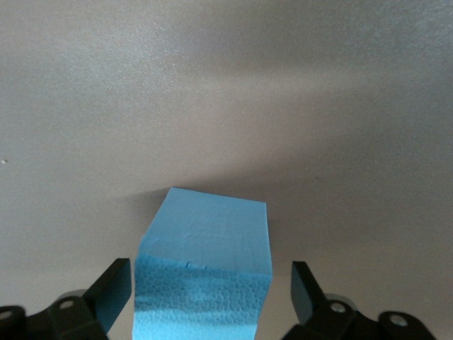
Prompt: In the tool frame, what's the up-or-down component of the offset to the blue block at column 205, row 273 from the tool axis?
[A] down 2.8 centimeters
[B] up 2.8 centimeters
Response: B

Prompt: Camera distance of the blue block at column 205, row 273?
[A] 20.1 centimeters
[B] 10.8 centimeters
Response: B

